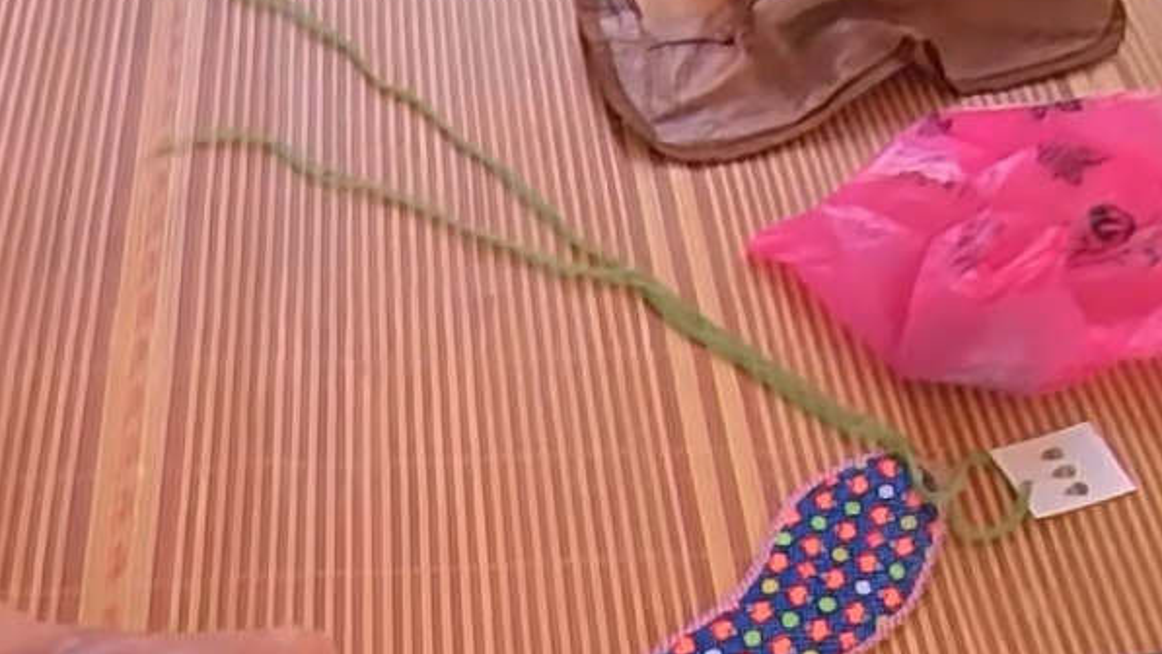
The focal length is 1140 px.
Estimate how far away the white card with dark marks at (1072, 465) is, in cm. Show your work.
Endpoints: (990, 456), (1136, 489)
True span ≈ 7.7 cm
Span in the image = √((1136 - 990)² + (489 - 456)²) = 150 px
Distance from the camera = focal length × true span / span in the image = 1140 × 7.7 / 150 = 58.5 cm
